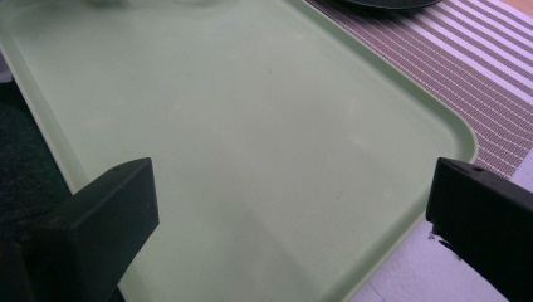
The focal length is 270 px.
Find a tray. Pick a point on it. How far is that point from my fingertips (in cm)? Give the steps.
Where the fingertips would meet: at (287, 166), depth ≈ 11.2 cm
Tray: at (293, 136), depth ≈ 21.5 cm
Forward = object depth − fingertip depth = 21.5 − 11.2 = 10.3 cm
Right of the fingertips ≈ 1.3 cm
Down from the fingertips ≈ -1.8 cm
Straight-line distance = √(forward² + right² + down²) = √(10.3² + 1.3² + (-1.8)²) = 10.5 cm
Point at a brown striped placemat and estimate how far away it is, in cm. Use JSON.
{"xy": [458, 43], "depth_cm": 29.5}
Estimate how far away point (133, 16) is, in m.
0.273
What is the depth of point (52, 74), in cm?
22.8
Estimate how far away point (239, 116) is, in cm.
22.1
